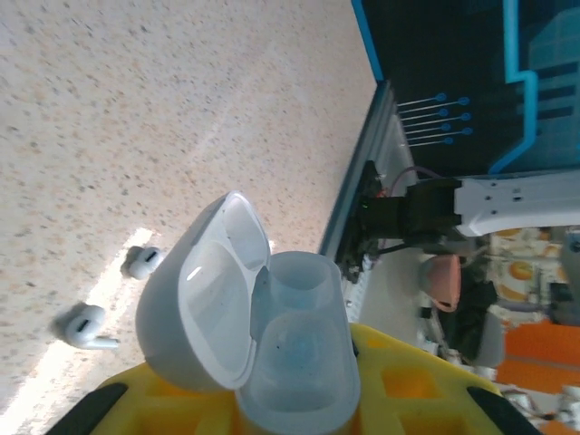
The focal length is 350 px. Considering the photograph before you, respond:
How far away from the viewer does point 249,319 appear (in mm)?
69

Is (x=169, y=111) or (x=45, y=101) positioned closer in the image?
(x=45, y=101)

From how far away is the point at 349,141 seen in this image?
51.7 cm

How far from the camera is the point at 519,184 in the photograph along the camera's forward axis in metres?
0.39

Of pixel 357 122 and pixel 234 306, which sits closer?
pixel 234 306

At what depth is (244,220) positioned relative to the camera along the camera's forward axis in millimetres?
89

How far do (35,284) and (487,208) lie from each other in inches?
16.84

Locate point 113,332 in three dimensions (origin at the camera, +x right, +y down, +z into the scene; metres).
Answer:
(-0.107, 0.070, 0.212)

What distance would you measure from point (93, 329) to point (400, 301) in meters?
0.64

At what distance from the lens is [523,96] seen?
0.63 meters

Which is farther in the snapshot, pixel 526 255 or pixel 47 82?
pixel 526 255

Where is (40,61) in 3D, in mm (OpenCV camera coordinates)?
(-130, -81, 181)

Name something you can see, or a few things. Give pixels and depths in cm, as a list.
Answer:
- white charging case (299, 362): 6.6 cm

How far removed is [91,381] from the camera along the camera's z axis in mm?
200

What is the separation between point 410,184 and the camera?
0.80 meters

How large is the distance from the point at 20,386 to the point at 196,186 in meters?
0.16

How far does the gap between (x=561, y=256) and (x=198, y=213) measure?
972 mm

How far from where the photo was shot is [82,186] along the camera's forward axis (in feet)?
0.65
